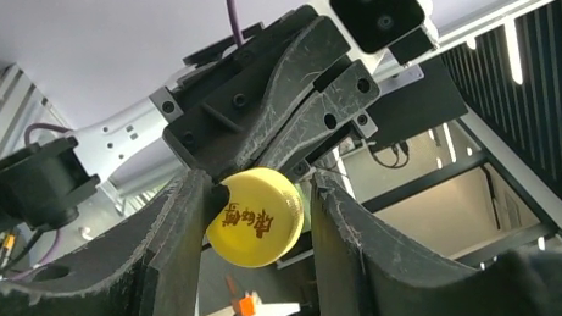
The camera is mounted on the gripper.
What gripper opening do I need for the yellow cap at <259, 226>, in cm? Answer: 2.5cm.
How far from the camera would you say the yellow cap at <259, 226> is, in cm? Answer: 15.0cm.
